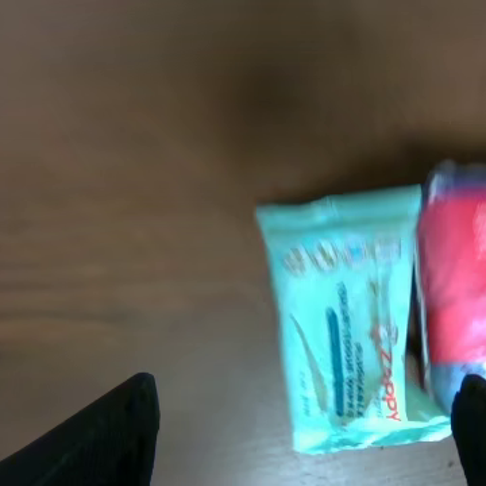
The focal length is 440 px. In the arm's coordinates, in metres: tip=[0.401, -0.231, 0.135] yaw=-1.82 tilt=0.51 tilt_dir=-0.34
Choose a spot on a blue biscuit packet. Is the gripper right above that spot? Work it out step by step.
Blue biscuit packet: pixel (340, 238)
Going straight down, the gripper lands at: (287, 324)
Error right in the image ≈ 0.025 m
Error up in the image ≈ 0.041 m
Image right, in the arm's axes = (cos(yaw), sin(yaw)) = (cos(-1.82), sin(-1.82)) = (-0.247, -0.969)
Image up, in the arm's axes = (-sin(yaw), cos(yaw)) = (0.969, -0.247)
Move = error right * image right + error up * image up = 0.025 * (-0.247, -0.969) + 0.041 * (0.969, -0.247) = (0.034, -0.034) m
New position = tip + move = (0.401, -0.231) + (0.034, -0.034) = (0.435, -0.265) m
Distance to move = sqrt(0.034^2 + (-0.034)^2) = 0.048 m
Lined up (within 0.02 m)? 0.048 >= 0.02, so no
